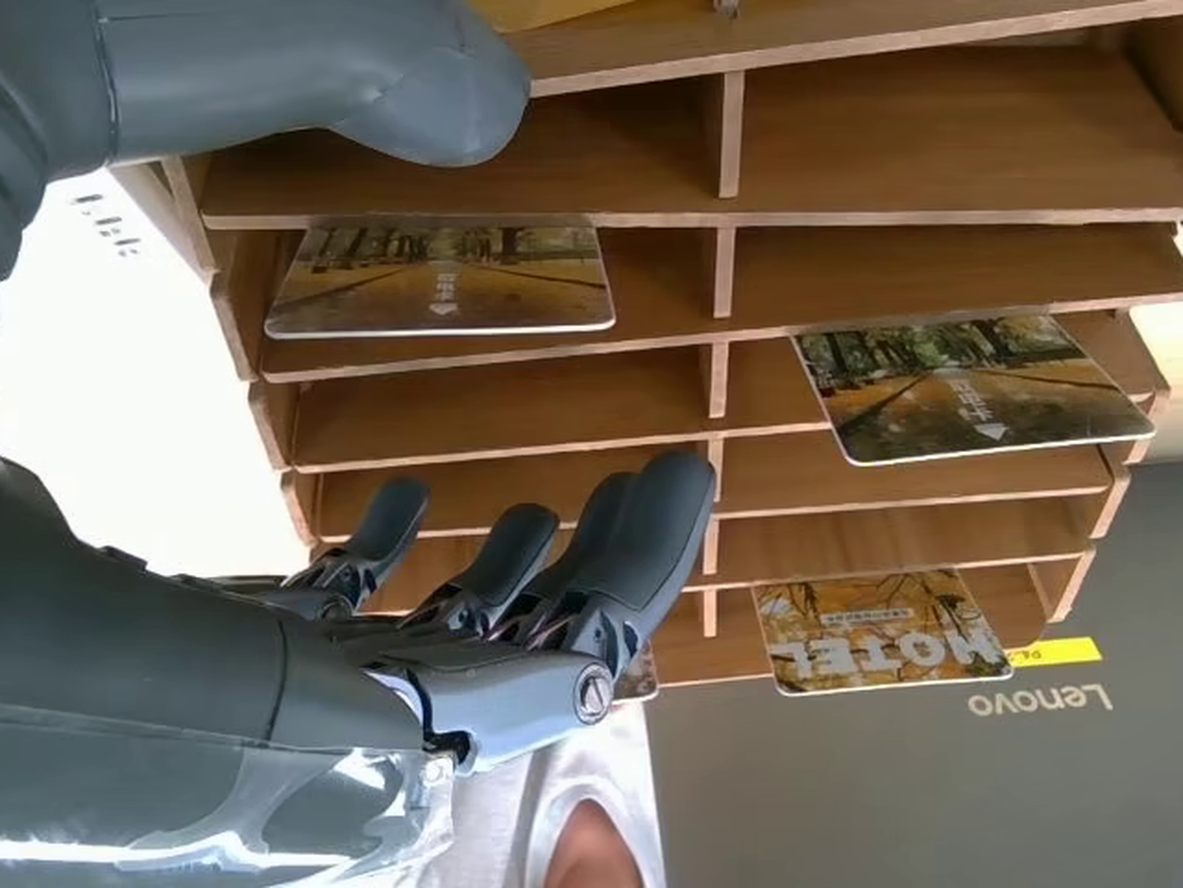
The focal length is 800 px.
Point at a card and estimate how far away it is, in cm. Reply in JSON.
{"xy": [969, 387], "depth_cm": 14.8}
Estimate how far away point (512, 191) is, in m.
0.152
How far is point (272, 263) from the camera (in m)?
0.174
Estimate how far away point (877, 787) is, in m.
0.339
